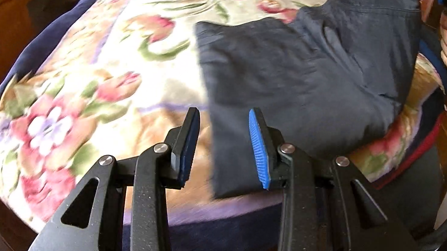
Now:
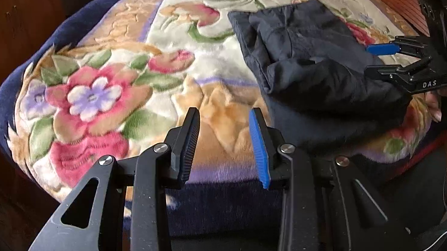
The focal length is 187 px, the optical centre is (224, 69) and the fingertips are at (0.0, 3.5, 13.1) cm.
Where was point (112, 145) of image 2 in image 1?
[63, 181]
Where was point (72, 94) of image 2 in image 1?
[32, 126]
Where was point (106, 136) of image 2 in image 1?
[59, 172]
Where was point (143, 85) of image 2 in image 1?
[90, 115]
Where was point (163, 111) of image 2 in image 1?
[105, 145]
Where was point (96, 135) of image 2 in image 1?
[51, 170]
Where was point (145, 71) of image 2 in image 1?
[94, 99]
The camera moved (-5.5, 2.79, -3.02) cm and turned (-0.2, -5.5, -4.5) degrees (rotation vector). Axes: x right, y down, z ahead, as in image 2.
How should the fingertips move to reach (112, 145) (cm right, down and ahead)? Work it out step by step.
Same point in image 1: (63, 181)
Lens distortion: too large to triangulate
Depth by eye: about 17.4 cm
Right of the camera: about -13.0 cm
Down from the camera: about 8.8 cm
From the fingertips = (right, down, depth) - fingertips = (-13.0, 8.8, 17.4) - (0.0, 3.5, 13.1) = (-13.0, 5.3, 4.3) cm
Between the fingers? no
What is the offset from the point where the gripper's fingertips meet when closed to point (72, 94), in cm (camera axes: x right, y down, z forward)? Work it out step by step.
Same point in image 1: (32, 126)
Lens distortion: too large to triangulate
Depth by eye: about 22.4 cm
Right of the camera: about -24.3 cm
Down from the camera: about 4.0 cm
From the fingertips = (right, down, depth) - fingertips = (-24.3, 4.0, 22.4) - (0.0, 3.5, 13.1) = (-24.3, 0.5, 9.3) cm
Between the fingers? no
